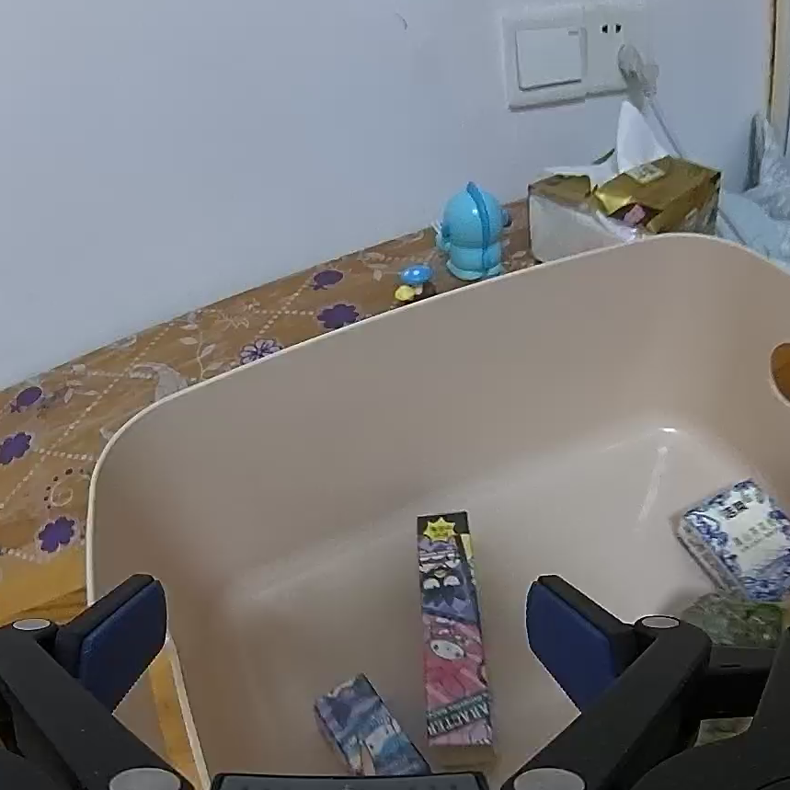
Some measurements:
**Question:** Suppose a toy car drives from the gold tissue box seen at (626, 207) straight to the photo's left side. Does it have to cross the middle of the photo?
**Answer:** yes

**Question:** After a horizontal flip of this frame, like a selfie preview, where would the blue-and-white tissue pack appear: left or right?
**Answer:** left

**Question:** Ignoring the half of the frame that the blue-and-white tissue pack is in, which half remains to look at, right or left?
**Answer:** left

